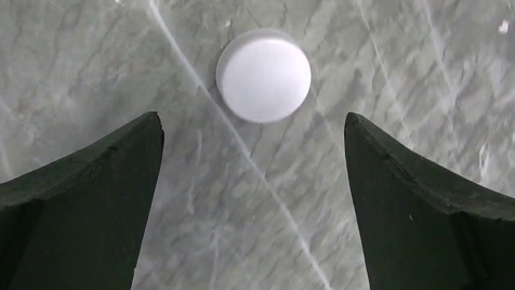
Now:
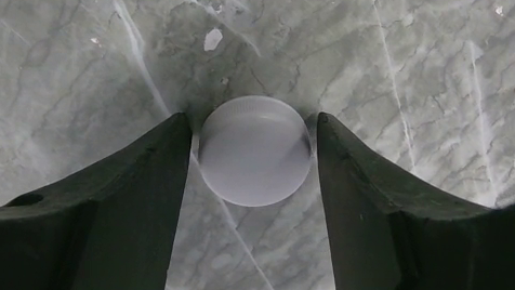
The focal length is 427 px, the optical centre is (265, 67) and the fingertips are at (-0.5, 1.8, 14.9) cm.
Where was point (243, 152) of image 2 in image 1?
[251, 77]
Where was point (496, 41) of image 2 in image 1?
out of view
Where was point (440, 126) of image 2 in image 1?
[402, 41]
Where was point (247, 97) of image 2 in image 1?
[247, 35]
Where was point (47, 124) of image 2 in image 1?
[81, 81]
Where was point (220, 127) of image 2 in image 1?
[230, 59]
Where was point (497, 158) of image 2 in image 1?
[450, 64]
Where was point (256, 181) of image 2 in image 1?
[265, 102]
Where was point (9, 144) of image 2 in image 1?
[49, 103]
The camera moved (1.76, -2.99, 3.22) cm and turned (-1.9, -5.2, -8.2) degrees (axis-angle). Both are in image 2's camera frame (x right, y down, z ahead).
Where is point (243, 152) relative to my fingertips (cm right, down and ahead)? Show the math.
In image 1: (251, 77)
Lens distortion: small
Without the rotation = (251, 77) rotated by (1.9, 5.2, 8.2) degrees = (289, 64)
Disparity in y = 64 − 152 = -88 px
Pixels from centre = 64 − 67 = -3 px
Depth = (focal length × move down − pixels from centre × move ahead) / disparity = (427 × (-2.99) − (-3) × 3.22) / (-88) = (-1276.73 − (-9.66)) / (-88) = -1267.07 / (-88) = 14.4 cm
Right of the camera = (x − centre x) × depth / focal length = (243 − 265) × 14.4 / 427 = -0.7 cm
Down from the camera = (y − centre y) × depth / focal length = (152 − 67) × 14.4 / 427 = 2.9 cm
Offset = (right, down, depth) − fingertips = (-0.7, 2.9, 14.4) − (-0.5, 1.8, 14.9) = (-0.2, 1.1, -0.5) cm
Is that point where the fingertips would close? yes
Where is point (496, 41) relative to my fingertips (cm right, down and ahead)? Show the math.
In image 1: out of view, so can't triangulate
Depth ≈ 14.7 cm
Right of the camera = (x − centre x) × depth / focal length = (496 − 265) × 14.7 / 427 = 8.0 cm
Down from the camera = (y − centre y) × depth / focal length = (41 − 67) × 14.7 / 427 = -0.9 cm
Offset = (right, down, depth) − fingertips = (8.0, -0.9, 14.7) − (-0.5, 1.8, 14.9) = (8.5, -2.7, -0.2) cm
Is that point where the fingertips would close? no
